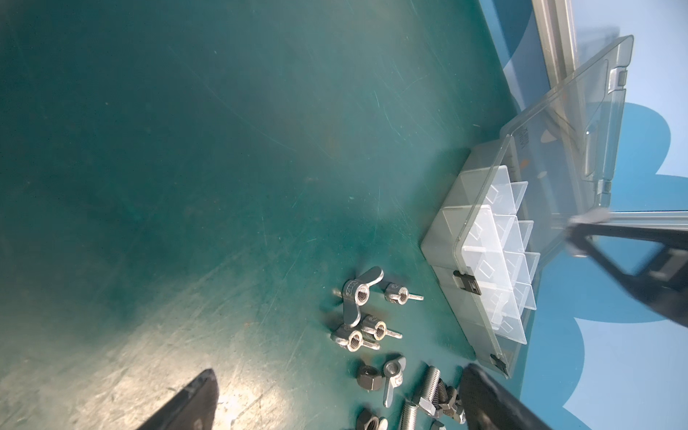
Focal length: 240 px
| the spot at (507, 107) depth value | 444 millimetres. |
| distance from the spot at (498, 351) to the spot at (86, 418) | 411 millimetres. |
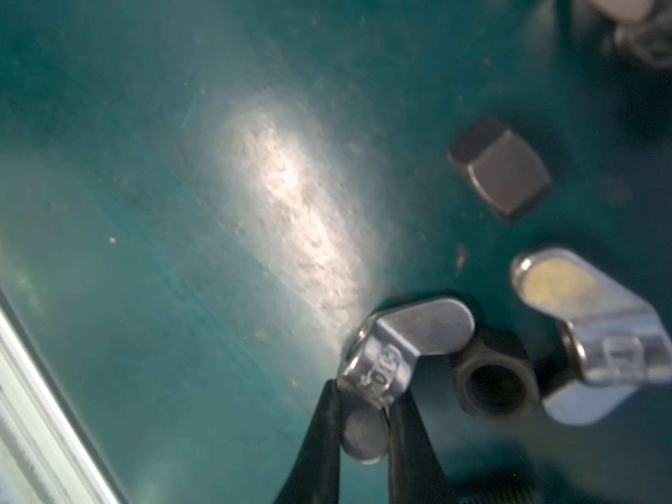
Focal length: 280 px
| the spot at (464, 298) depth value | 82 millimetres. |
| distance from the spot at (83, 287) to the spot at (464, 298) | 160 millimetres. |
